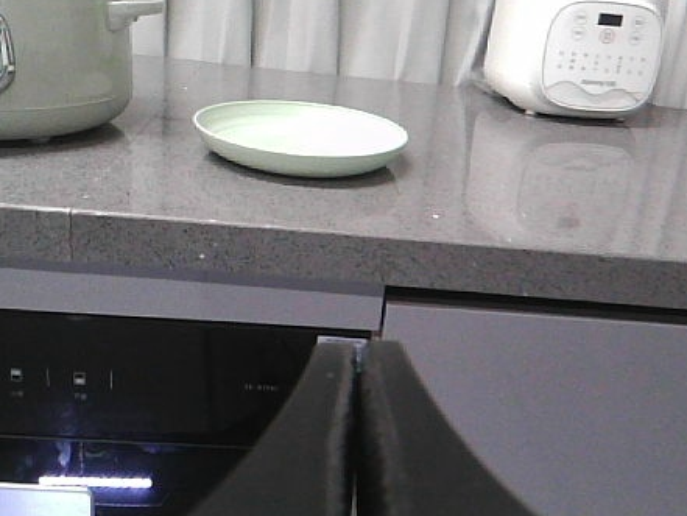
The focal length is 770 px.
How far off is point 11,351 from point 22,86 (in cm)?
20.5

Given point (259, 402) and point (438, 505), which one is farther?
point (259, 402)

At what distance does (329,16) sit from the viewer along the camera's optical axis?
109.9cm

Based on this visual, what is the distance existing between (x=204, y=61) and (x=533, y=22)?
0.479 m

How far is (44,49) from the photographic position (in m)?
0.614

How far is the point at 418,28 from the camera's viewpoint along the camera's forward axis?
111.0 cm

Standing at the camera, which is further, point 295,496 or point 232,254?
point 232,254

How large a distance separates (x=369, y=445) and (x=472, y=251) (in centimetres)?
47.4

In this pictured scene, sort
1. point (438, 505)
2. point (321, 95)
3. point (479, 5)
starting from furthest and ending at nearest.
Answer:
1. point (479, 5)
2. point (321, 95)
3. point (438, 505)

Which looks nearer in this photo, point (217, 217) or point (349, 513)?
point (349, 513)

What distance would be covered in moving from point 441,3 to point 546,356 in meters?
0.664

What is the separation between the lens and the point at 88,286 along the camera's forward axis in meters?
0.575

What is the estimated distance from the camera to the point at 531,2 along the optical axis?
935 millimetres

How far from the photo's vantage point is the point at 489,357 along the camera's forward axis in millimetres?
606

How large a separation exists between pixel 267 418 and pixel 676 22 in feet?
2.862

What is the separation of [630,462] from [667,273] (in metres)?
0.175

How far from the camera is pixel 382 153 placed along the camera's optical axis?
650 mm

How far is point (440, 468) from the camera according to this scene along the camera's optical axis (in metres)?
0.083

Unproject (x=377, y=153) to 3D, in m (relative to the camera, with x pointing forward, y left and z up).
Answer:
(0.646, -0.029, 0.088)

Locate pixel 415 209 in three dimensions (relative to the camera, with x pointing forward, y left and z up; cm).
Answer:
(61.3, -5.7, 3.8)

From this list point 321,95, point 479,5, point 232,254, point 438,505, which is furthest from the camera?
point 479,5

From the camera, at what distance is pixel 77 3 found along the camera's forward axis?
62.4 centimetres

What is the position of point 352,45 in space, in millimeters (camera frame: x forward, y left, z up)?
(1135, -14, 316)
